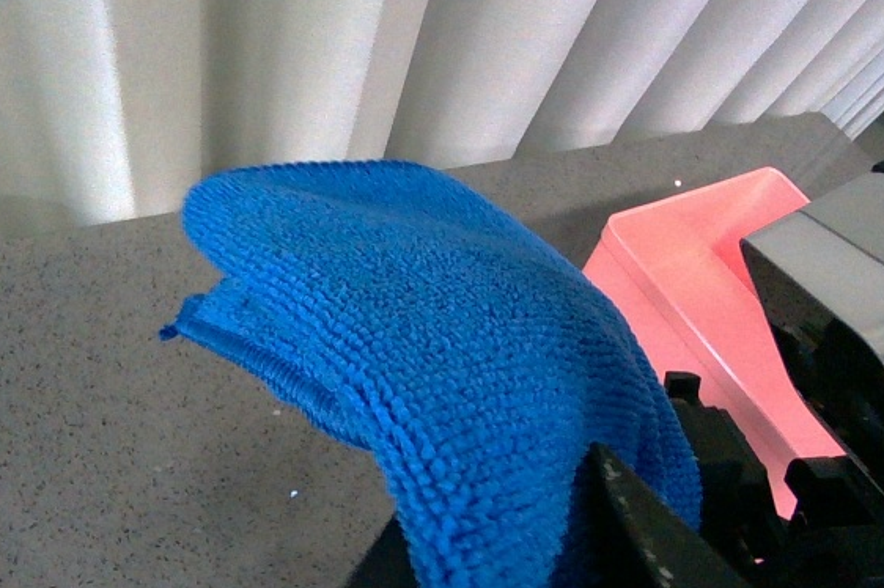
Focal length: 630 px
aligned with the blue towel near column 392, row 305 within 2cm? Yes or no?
No

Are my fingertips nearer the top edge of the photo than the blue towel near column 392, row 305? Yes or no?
No

